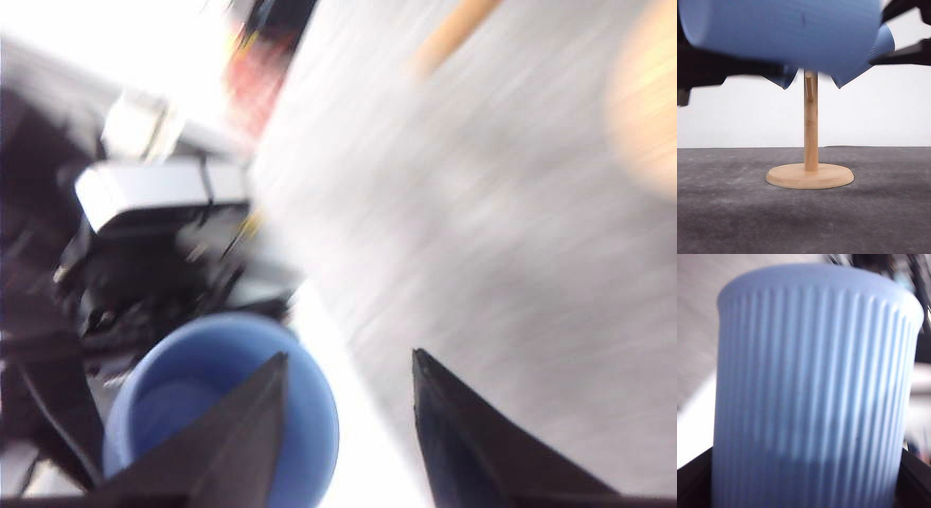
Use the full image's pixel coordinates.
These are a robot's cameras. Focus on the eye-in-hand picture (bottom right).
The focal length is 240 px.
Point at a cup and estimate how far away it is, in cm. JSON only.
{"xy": [814, 397], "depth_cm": 6.2}
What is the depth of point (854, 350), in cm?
6.3
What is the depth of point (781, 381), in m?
0.06
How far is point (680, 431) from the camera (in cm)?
24.1
